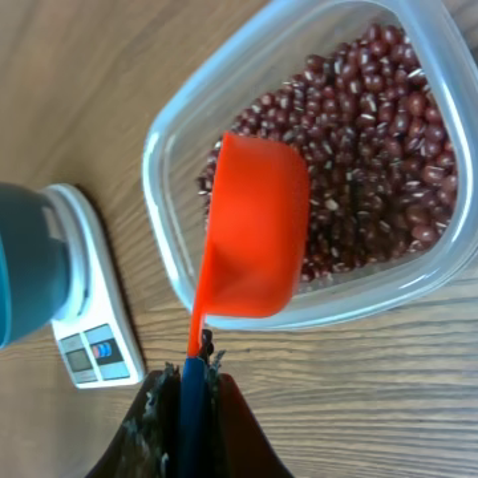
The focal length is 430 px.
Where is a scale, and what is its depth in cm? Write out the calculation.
Location: (93, 333)
Edges: (49, 186), (109, 385)
Span in pixels = √((109 − 49)² + (385 − 186)²) = 208 px
Real span ≈ 21.1 cm
Distance from the camera = focal length × real span / span in pixels = 430 × 21.1 / 208 = 43.6 cm
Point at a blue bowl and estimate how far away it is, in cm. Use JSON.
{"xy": [13, 259], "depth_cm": 35.8}
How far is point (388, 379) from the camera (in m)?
0.223
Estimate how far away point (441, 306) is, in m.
0.198
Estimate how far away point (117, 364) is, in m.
0.413
